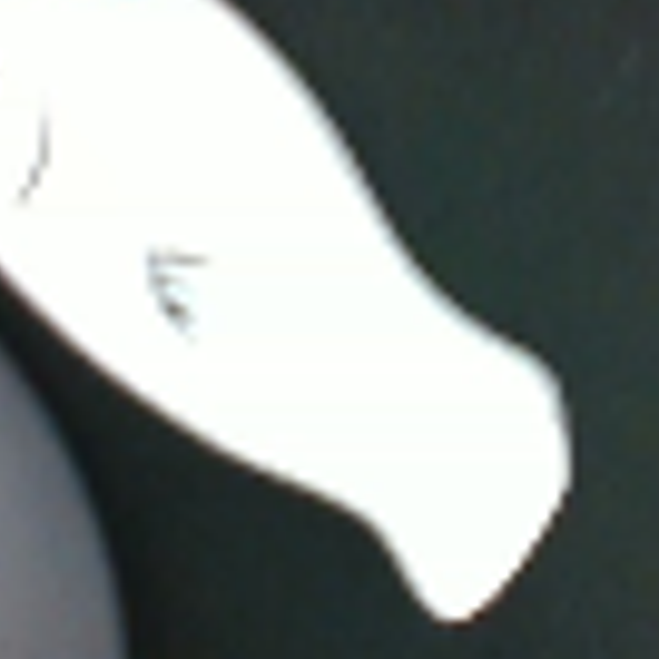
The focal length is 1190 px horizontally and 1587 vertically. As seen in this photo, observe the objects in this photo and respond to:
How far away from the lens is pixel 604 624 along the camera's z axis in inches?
6.76

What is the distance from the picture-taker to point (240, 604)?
0.574ft

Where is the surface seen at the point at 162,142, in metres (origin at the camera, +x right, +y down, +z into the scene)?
(-0.020, -0.016, 0.143)

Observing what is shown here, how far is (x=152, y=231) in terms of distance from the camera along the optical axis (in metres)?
0.15

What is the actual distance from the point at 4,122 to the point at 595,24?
0.07 meters

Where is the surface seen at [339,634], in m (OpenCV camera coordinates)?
(0.001, 0.034, 0.175)

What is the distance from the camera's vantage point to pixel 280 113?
14.6cm

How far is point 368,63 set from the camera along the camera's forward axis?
15.0cm

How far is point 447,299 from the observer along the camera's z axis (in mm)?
157

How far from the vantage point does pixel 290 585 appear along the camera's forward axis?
17.3 cm

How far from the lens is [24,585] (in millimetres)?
144

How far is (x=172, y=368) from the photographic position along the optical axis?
0.15 meters

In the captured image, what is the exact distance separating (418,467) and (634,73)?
46 mm

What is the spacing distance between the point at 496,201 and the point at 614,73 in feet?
0.06

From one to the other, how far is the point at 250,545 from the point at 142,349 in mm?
33

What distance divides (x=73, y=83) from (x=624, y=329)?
0.07 metres

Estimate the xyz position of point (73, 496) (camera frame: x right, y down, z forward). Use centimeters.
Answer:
(-3.3, 1.6, 15.9)

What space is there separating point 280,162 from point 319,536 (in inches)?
1.79
